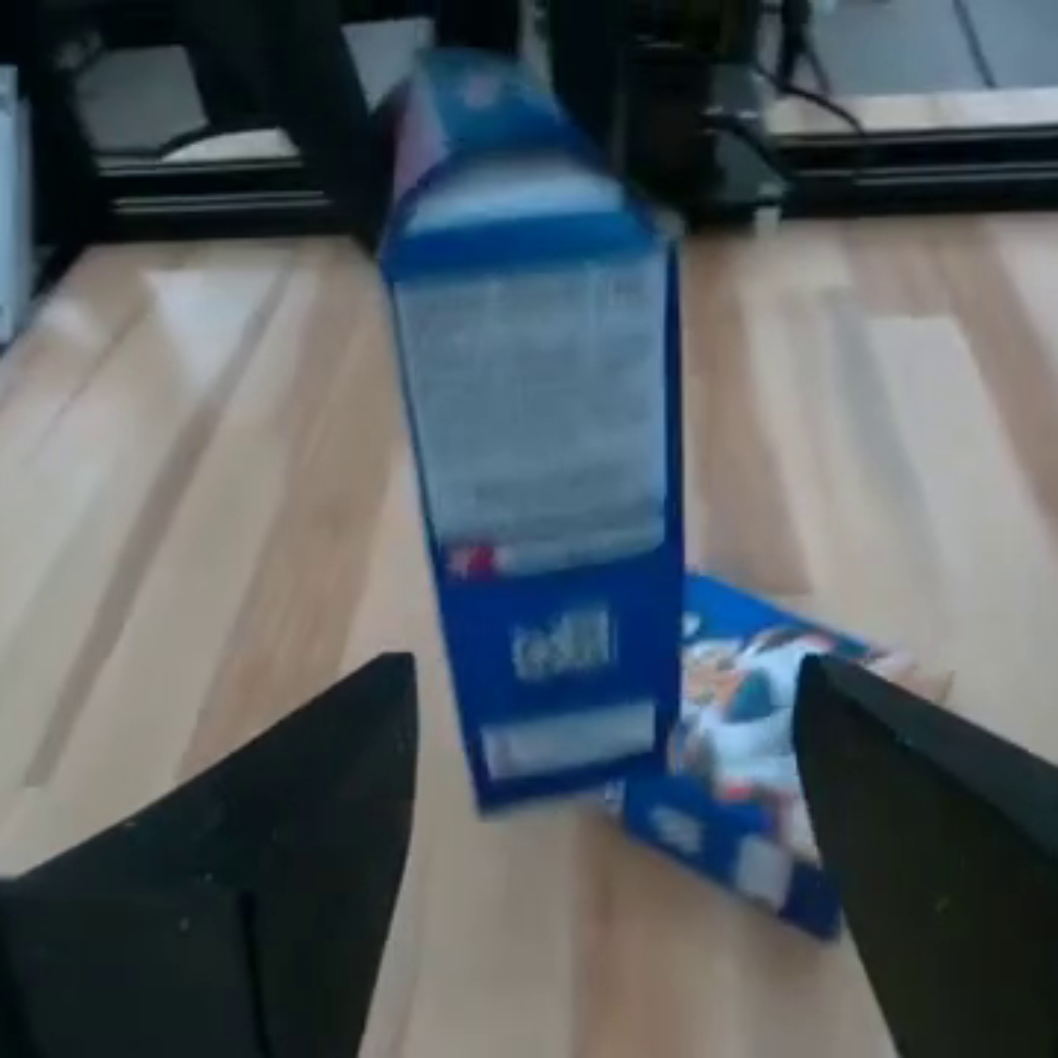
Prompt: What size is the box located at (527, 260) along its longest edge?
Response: 0.121 meters

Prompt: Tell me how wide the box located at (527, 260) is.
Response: 0.037 meters

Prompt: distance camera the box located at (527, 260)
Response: 0.120 meters

